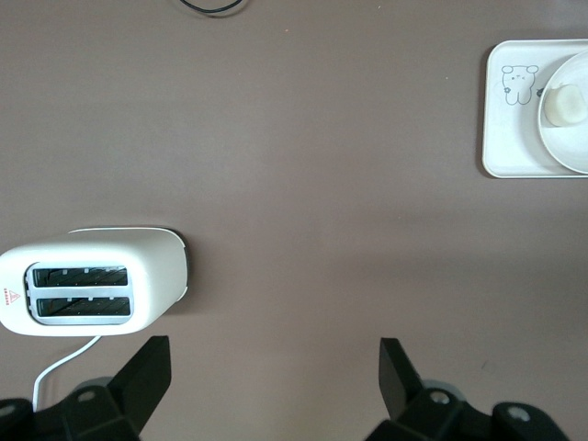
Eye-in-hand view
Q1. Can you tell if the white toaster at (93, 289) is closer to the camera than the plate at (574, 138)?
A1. Yep

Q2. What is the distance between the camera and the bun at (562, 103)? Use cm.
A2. Approx. 58.9cm

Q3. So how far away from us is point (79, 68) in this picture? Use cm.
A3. Approx. 59.4cm

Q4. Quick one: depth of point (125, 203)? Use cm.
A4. Approx. 62.0cm

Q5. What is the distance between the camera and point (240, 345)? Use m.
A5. Approx. 0.648m

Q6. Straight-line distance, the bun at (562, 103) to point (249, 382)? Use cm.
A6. Approx. 72.9cm

